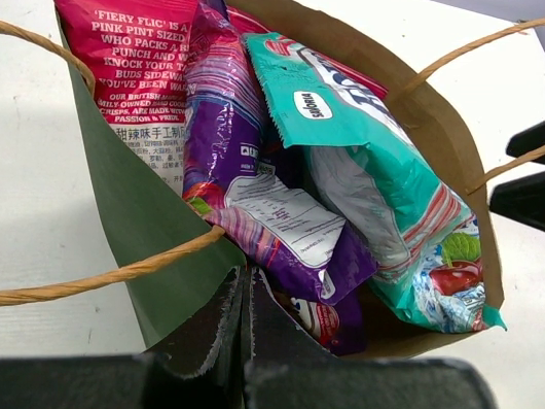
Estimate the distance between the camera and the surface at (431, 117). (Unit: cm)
23.6 cm
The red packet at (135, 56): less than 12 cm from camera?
no
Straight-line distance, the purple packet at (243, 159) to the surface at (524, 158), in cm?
16.0 cm
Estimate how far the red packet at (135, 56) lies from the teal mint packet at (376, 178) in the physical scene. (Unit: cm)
11.6 cm
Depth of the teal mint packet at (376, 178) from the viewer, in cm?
12.3 cm
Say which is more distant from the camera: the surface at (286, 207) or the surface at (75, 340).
the surface at (75, 340)
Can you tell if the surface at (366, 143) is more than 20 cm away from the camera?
no
